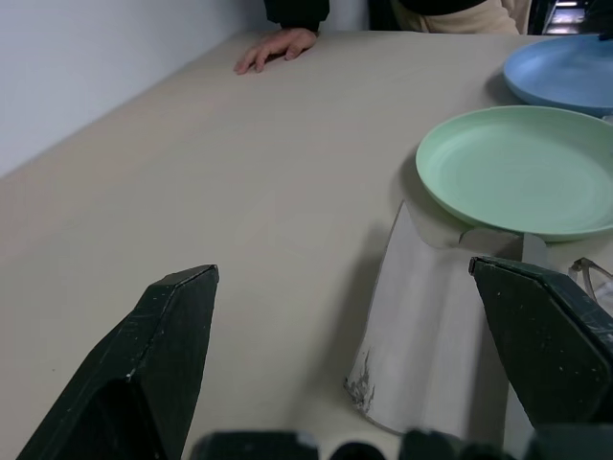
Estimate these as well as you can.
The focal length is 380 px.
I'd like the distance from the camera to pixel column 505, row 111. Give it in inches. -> ~14.9 in
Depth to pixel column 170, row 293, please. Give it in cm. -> ~7.6 cm
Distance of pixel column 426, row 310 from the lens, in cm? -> ~24.6 cm
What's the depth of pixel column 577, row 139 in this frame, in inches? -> ~13.2 in
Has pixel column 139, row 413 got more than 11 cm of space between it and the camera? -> No
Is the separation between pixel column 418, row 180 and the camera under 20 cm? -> No
